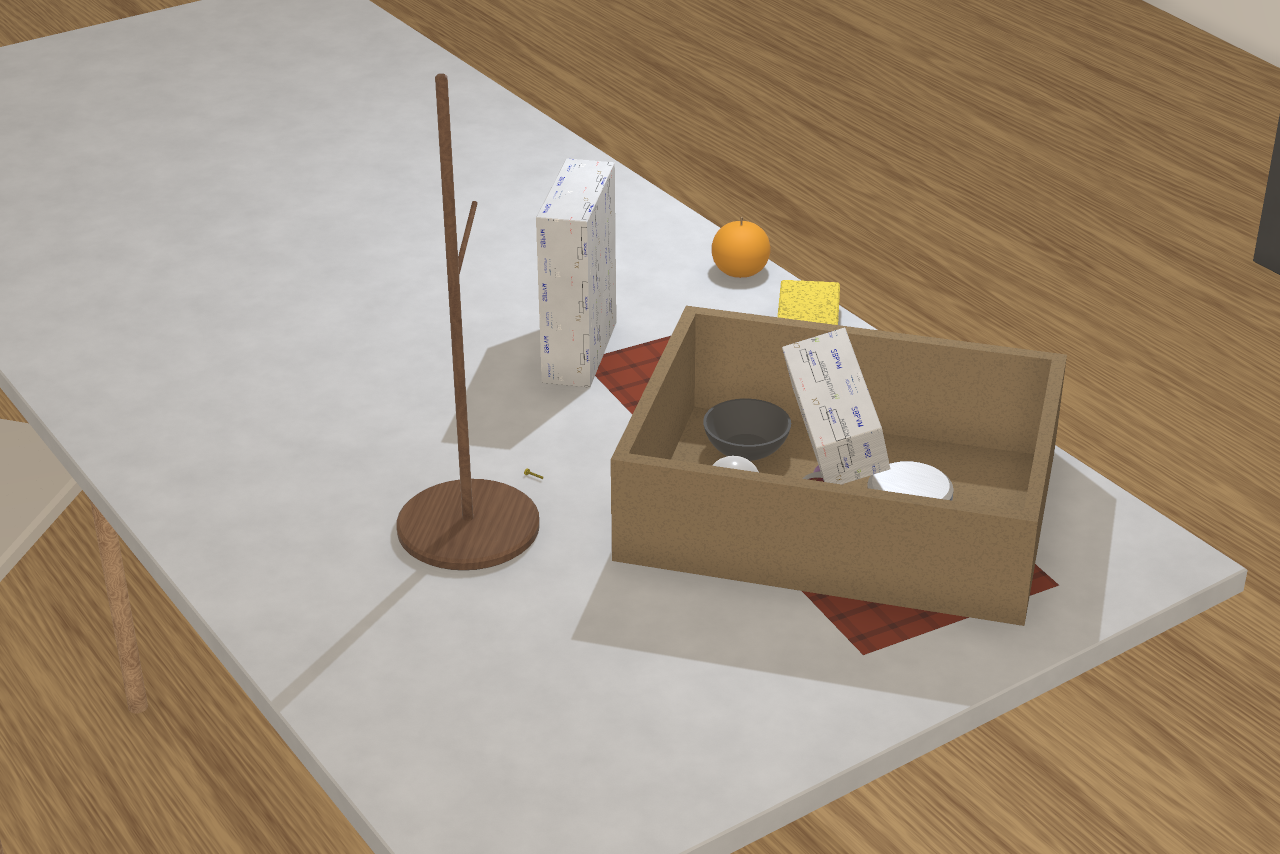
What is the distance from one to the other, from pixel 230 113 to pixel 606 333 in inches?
32.69

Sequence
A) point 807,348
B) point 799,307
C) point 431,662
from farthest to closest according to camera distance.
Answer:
point 799,307, point 807,348, point 431,662

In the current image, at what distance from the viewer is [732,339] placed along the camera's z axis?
2.177m

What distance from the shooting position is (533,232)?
2580 mm

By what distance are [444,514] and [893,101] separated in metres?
2.937

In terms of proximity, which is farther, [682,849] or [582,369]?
[582,369]

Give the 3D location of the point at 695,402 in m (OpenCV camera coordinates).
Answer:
(0.060, -0.027, 2.232)

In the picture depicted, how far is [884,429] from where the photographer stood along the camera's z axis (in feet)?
7.180

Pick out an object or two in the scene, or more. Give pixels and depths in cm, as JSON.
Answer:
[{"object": "box", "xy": [836, 407], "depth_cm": 198.5}]

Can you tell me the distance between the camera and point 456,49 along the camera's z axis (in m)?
5.017

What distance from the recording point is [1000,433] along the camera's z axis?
7.067 feet

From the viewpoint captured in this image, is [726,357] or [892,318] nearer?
[726,357]

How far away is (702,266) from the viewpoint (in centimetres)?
250.5

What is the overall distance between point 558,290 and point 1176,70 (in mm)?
3092

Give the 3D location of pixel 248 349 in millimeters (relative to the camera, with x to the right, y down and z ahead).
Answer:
(-446, -88, 2346)

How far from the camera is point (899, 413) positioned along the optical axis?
2.173 meters

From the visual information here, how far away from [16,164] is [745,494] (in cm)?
130.8

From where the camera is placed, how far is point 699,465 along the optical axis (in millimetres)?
1935
